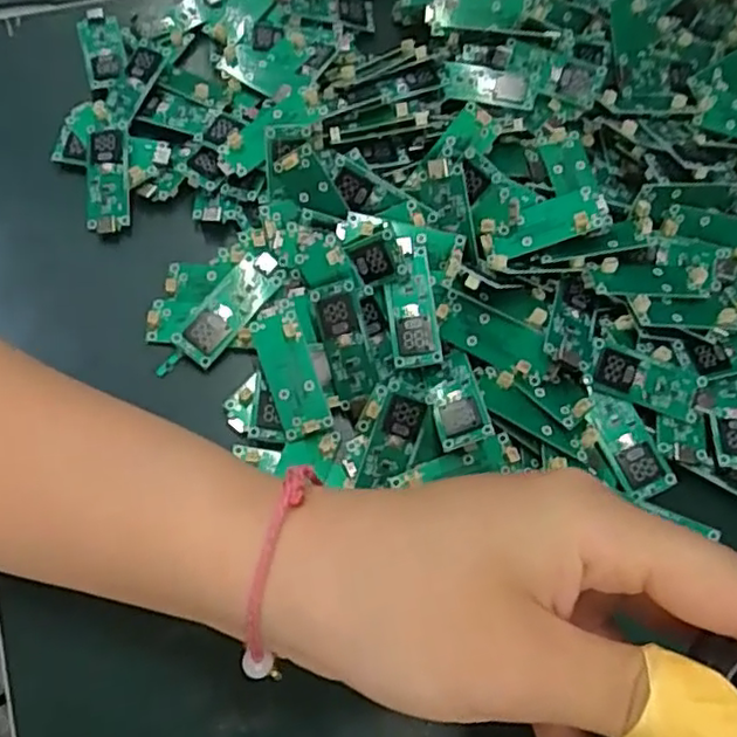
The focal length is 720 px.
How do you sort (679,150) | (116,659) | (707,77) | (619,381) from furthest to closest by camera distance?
1. (707,77)
2. (679,150)
3. (619,381)
4. (116,659)

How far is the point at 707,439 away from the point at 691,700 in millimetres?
150

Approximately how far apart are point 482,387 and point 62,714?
0.179 m

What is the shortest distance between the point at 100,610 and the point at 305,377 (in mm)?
106

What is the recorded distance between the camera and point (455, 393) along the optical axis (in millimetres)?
267

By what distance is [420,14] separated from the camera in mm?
340

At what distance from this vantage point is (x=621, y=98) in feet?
1.059

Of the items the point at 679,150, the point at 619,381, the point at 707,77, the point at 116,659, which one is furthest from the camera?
the point at 707,77

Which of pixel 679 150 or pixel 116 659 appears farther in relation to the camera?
pixel 679 150

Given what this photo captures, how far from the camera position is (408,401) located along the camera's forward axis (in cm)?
26.4

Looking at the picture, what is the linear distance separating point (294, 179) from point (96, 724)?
0.679ft

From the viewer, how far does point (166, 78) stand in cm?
33.1

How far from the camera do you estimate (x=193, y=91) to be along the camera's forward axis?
0.327m

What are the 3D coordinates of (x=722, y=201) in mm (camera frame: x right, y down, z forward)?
(149, -70, 303)

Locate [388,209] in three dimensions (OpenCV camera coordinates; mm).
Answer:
(8, -63, 287)

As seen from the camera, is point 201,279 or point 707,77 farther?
point 707,77

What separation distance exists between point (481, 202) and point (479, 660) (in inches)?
7.56

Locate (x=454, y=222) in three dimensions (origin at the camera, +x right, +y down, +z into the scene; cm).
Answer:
(3.5, -5.8, 28.9)

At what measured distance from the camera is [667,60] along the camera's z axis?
1.101 feet

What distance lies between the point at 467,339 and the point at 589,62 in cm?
15.0

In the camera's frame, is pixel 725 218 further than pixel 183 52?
No

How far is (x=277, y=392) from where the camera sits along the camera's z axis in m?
0.271

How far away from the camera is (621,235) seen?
294mm
